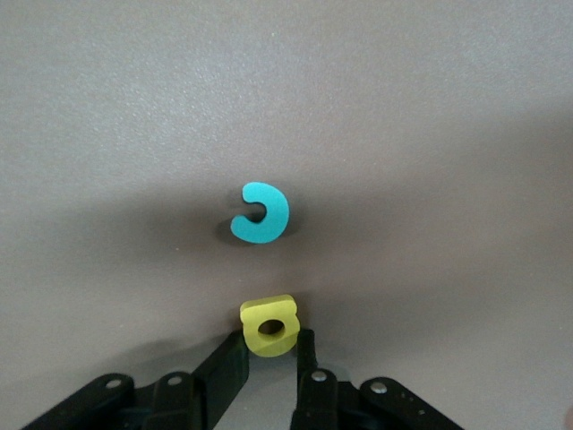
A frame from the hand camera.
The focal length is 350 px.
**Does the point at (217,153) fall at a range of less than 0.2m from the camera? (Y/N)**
Y

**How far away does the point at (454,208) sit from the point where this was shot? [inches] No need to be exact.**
I'd say 7in.

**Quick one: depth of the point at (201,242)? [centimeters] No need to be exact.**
Approximately 15cm.

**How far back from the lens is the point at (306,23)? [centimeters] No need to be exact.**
Looks like 14cm.

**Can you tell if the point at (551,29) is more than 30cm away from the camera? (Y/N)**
N

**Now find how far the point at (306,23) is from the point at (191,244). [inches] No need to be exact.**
approx 4in

